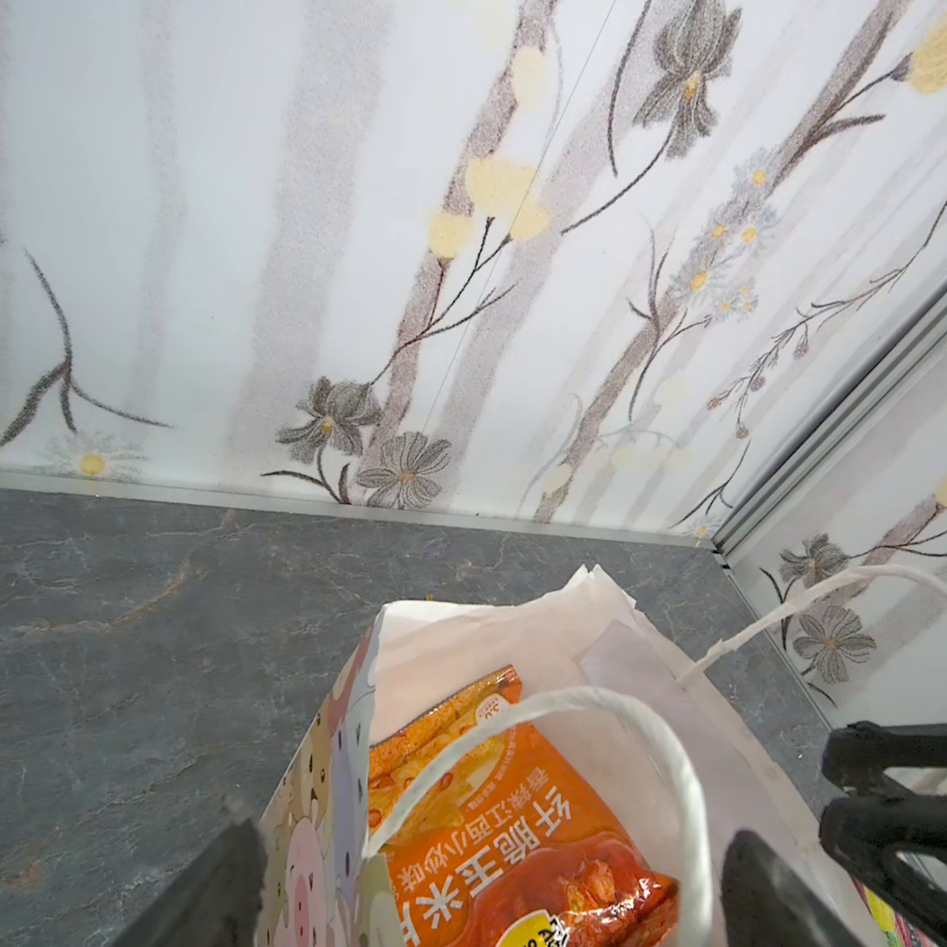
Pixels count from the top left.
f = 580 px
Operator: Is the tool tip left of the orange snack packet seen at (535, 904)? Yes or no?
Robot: Yes
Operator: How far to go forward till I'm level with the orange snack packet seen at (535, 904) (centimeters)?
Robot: 7.6 cm
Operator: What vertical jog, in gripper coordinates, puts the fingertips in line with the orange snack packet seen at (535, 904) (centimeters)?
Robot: 13.6 cm down
